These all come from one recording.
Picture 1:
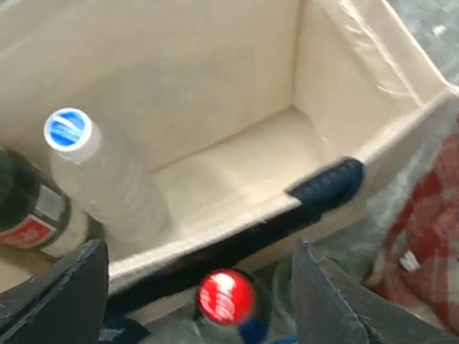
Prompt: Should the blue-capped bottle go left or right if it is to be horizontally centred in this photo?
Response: right

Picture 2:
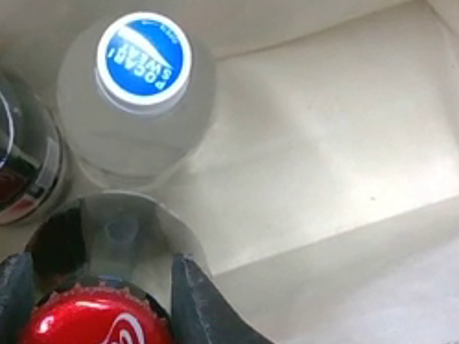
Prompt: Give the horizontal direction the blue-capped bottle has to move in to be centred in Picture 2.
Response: right

